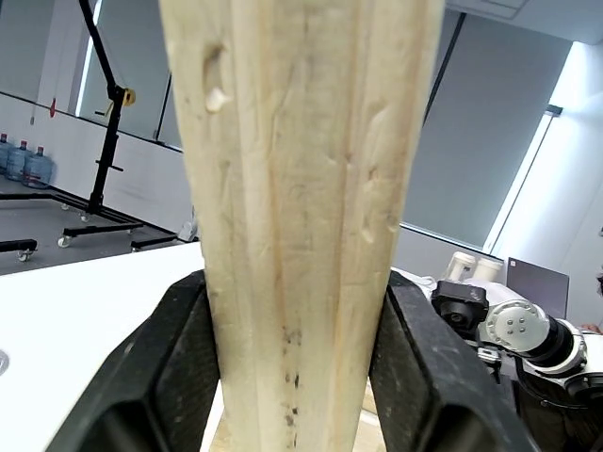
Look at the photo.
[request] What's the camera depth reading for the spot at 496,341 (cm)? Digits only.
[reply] 32
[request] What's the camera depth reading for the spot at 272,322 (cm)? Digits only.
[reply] 7
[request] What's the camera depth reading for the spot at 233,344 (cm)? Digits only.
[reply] 7
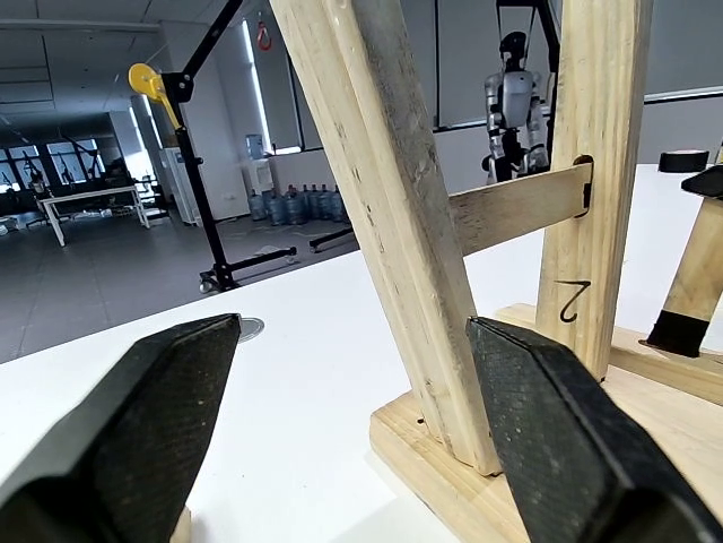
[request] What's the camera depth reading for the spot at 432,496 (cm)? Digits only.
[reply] 16
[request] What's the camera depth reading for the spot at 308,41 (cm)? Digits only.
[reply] 11
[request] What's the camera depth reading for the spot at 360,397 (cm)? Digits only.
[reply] 25
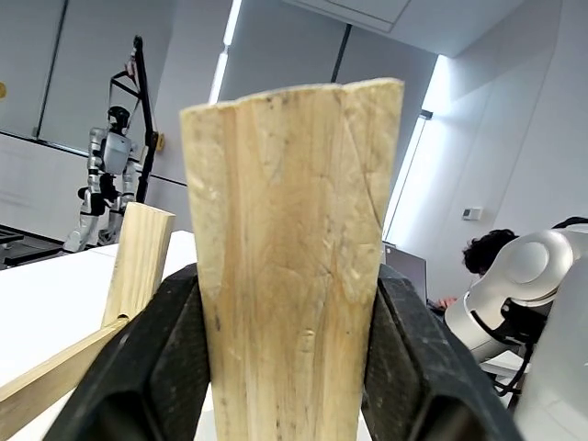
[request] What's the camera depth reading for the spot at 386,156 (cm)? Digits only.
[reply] 6
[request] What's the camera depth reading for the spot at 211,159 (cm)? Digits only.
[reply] 6
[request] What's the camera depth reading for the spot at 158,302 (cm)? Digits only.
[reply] 7
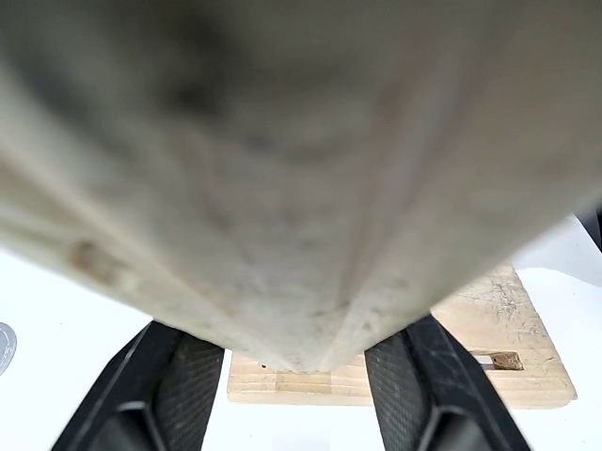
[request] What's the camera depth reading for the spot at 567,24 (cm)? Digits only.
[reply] 3
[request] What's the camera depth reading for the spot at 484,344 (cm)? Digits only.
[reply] 20
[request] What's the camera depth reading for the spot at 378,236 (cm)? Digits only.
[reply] 5
